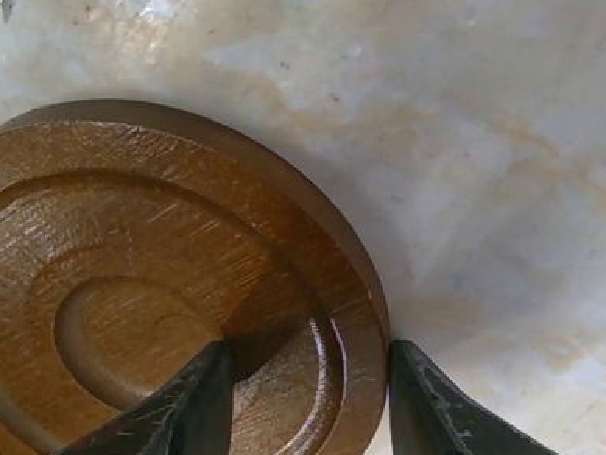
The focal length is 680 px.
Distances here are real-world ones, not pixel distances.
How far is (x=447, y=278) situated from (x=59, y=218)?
3.12 inches

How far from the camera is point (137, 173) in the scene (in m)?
0.129

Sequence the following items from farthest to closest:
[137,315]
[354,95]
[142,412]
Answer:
[137,315], [354,95], [142,412]

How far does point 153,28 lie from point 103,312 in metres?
0.061

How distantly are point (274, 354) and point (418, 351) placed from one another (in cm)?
3.0

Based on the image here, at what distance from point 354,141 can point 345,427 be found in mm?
65

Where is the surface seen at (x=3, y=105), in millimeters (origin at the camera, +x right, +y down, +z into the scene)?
(-59, -24, 136)

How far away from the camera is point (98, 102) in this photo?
13.1 centimetres

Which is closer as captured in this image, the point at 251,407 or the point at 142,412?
the point at 142,412

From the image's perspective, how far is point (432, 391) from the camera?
4.26 inches

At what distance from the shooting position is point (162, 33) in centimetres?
12.3

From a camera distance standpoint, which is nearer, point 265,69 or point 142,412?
point 142,412

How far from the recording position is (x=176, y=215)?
0.132 metres

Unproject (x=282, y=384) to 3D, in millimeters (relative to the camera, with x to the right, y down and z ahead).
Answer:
(-4, 34, 146)

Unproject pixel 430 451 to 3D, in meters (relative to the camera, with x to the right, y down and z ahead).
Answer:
(0.018, 0.031, 0.090)

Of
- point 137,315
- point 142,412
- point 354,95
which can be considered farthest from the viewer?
point 137,315

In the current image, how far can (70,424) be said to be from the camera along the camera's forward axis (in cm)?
16.3

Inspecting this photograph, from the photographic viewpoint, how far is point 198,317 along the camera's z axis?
5.62 inches

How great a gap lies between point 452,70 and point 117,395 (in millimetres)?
104

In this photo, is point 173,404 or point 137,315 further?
point 137,315

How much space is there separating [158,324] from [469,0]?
3.54 inches

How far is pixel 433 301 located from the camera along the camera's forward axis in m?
0.141

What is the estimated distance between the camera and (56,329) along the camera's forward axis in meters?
0.150
